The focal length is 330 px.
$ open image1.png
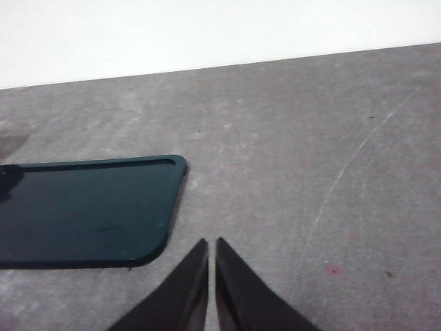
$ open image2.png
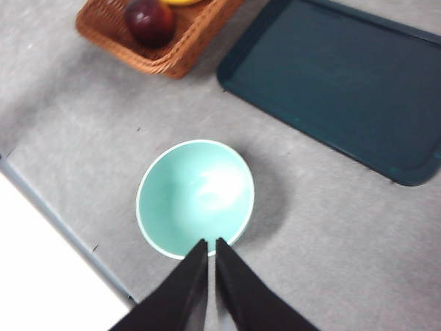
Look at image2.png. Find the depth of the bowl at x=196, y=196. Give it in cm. 37.8 cm
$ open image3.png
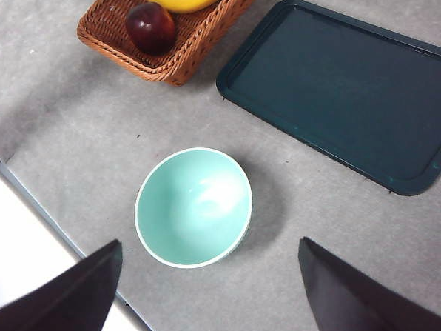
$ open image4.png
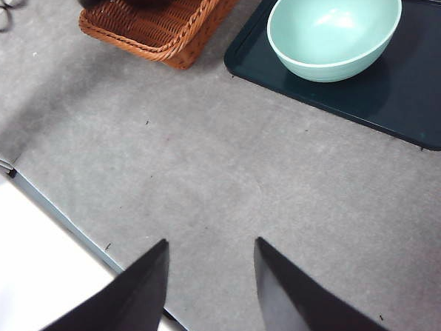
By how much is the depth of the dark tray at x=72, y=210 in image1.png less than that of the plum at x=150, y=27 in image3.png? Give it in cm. 8.2 cm
